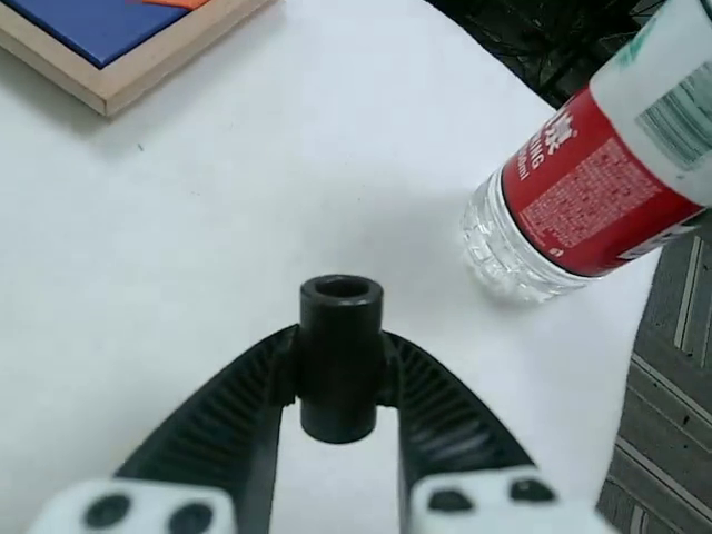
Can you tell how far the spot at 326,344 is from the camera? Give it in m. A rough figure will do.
0.11
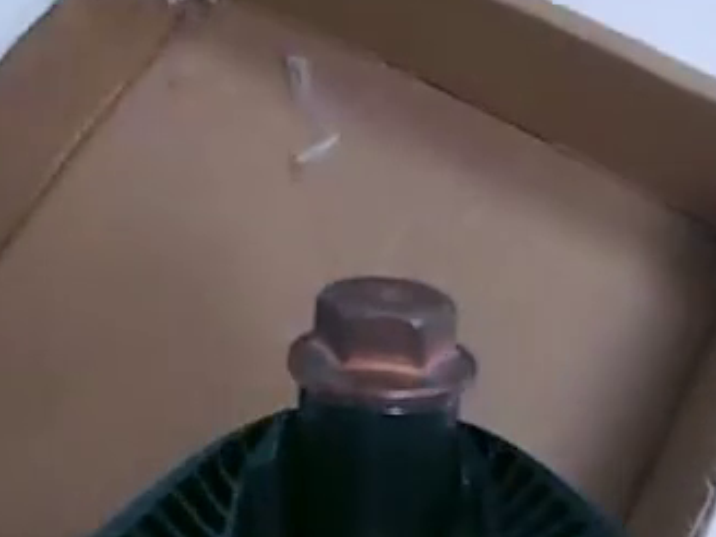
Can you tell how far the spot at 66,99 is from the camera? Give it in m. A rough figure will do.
0.22
